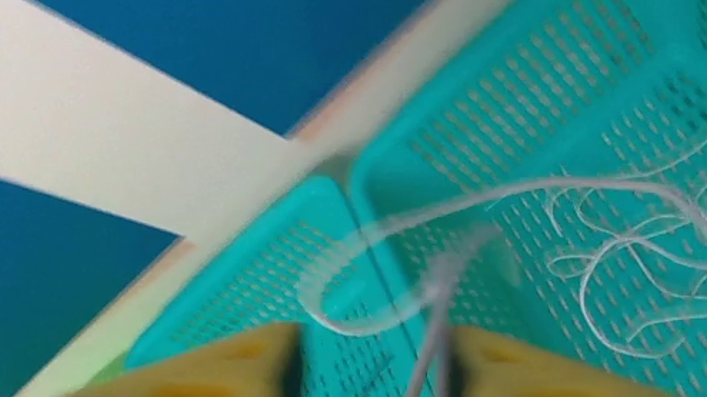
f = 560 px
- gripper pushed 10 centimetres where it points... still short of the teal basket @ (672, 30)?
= Yes.
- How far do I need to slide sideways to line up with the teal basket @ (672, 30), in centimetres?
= right 19.8
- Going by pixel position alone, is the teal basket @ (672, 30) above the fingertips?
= Yes.
